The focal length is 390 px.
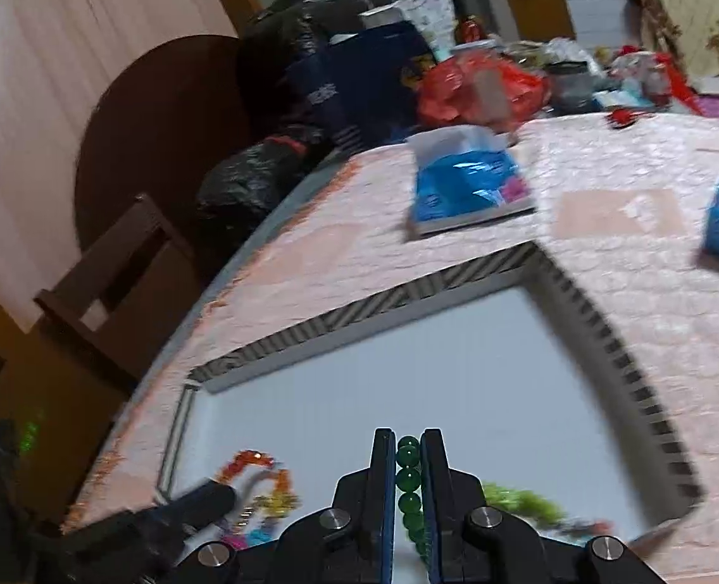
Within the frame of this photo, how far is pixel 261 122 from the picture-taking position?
1.309 meters

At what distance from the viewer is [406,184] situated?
0.562 metres

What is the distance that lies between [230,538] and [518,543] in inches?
9.08

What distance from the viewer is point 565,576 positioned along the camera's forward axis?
0.052m

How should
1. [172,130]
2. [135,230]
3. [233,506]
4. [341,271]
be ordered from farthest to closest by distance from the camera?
[172,130] → [135,230] → [341,271] → [233,506]

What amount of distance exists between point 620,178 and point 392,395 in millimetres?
374

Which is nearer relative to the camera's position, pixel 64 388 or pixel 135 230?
pixel 64 388

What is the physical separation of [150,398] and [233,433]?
0.595 feet

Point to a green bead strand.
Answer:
(409, 484)

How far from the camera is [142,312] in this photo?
784 mm

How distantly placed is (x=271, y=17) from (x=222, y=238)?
841 mm

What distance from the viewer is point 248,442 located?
289mm

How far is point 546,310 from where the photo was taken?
0.875 ft

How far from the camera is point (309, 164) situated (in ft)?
3.335

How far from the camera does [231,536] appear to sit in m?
0.217

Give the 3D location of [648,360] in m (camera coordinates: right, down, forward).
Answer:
(0.187, 0.039, 0.200)

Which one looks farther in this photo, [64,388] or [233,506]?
[64,388]

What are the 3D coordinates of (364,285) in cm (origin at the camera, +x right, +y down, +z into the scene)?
(0.5, -0.6, 39.7)
